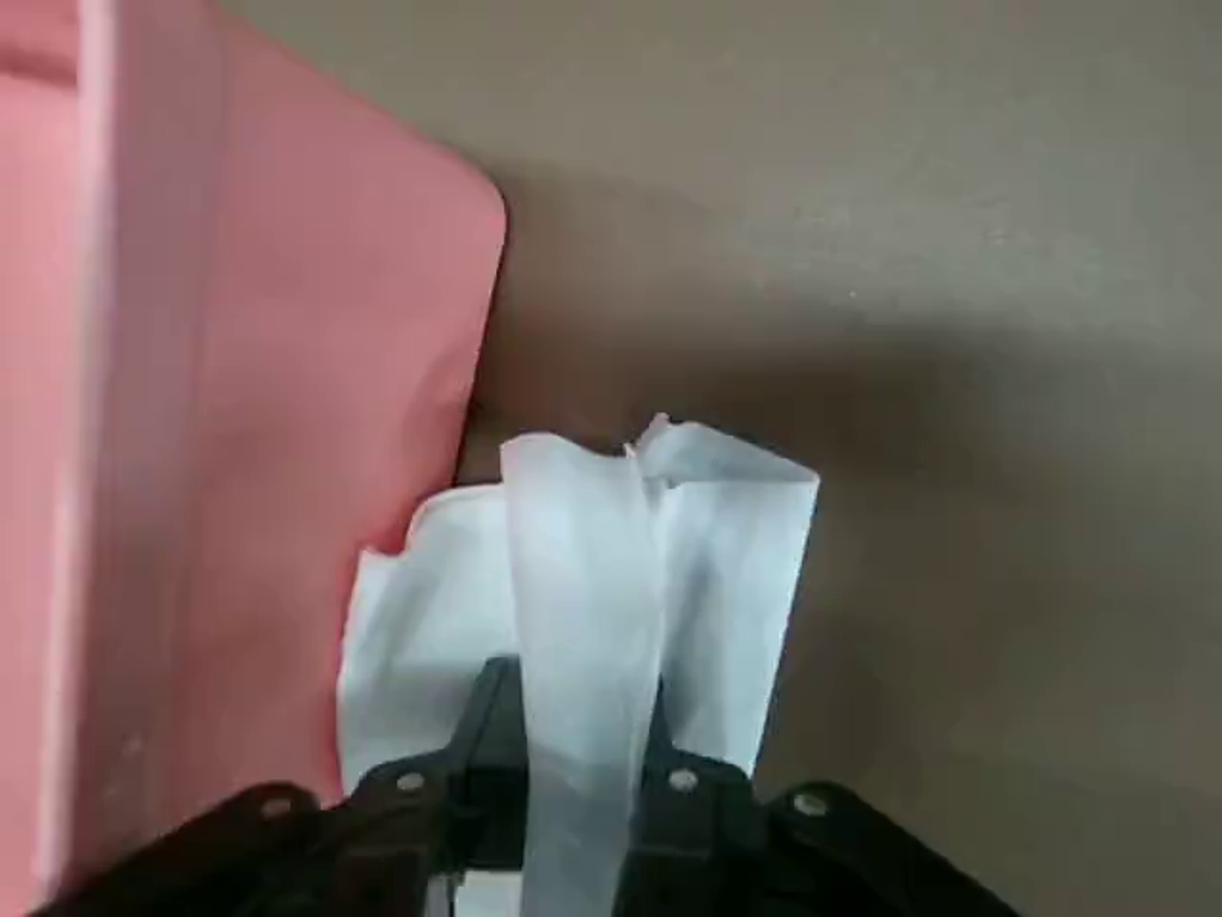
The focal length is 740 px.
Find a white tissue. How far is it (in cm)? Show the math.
Pixel: (625, 572)
Endpoints: (349, 610), (766, 705)
Size in pixels = sqrt((766 - 349)^2 + (705 - 610)^2) = 428 px
Physical size ≈ 8.8 cm
Depth = focal length * physical size / size in pixels = 740 * 8.8 / 428 = 15.2 cm
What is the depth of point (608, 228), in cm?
16.0
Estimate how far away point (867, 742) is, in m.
0.160
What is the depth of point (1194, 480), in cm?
13.4
